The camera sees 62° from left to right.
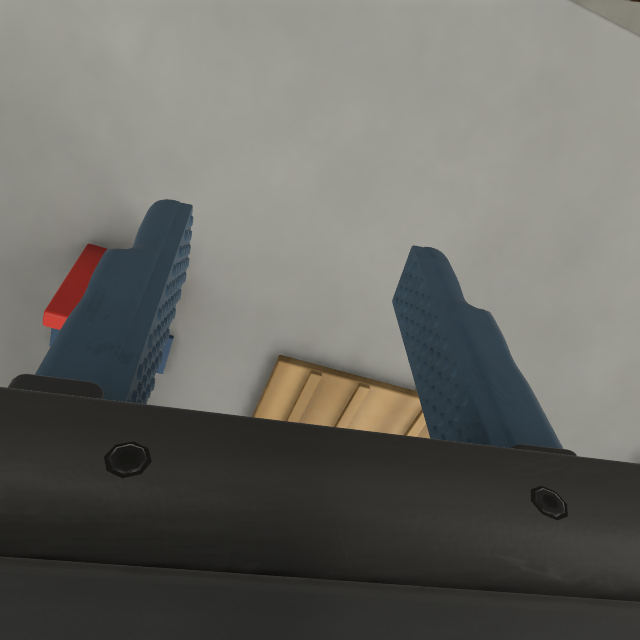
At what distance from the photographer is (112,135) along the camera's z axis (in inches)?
13.20

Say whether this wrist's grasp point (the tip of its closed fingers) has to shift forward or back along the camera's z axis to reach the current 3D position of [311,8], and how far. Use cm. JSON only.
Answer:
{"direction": "forward", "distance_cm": 14.8}

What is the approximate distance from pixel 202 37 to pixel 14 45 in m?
0.11

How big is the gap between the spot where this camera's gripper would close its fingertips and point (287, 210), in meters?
0.23

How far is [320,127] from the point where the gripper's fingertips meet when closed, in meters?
0.21

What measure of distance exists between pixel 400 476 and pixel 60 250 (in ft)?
1.24

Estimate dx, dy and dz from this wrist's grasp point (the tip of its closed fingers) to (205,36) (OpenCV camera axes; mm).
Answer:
(-60, -144, 154)

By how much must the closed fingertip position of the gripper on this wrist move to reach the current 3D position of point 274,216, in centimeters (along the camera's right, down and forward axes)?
(-2.6, -5.4, 22.1)

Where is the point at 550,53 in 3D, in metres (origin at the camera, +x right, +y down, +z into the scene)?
(0.138, -0.159, 0.319)

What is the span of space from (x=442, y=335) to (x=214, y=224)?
282 mm

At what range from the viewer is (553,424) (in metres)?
0.51

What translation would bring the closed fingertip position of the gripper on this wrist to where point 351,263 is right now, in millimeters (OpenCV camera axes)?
(29, -24, 246)

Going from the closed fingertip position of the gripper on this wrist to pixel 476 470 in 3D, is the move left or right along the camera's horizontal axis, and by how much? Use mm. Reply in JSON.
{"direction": "right", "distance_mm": 26}

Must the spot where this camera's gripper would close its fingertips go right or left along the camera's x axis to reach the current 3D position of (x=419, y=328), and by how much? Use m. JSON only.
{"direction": "right", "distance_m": 0.031}

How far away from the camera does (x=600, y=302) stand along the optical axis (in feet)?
1.41

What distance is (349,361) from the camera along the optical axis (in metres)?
0.45

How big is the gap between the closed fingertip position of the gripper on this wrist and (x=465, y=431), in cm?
7.2

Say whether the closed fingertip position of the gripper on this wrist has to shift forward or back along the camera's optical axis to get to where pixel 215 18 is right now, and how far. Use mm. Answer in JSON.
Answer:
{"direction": "forward", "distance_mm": 149}

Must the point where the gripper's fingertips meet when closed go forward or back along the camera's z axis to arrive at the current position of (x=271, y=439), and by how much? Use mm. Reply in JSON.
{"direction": "back", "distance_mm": 87}

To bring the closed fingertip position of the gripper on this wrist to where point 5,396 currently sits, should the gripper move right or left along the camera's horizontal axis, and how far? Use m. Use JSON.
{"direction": "left", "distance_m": 0.030}
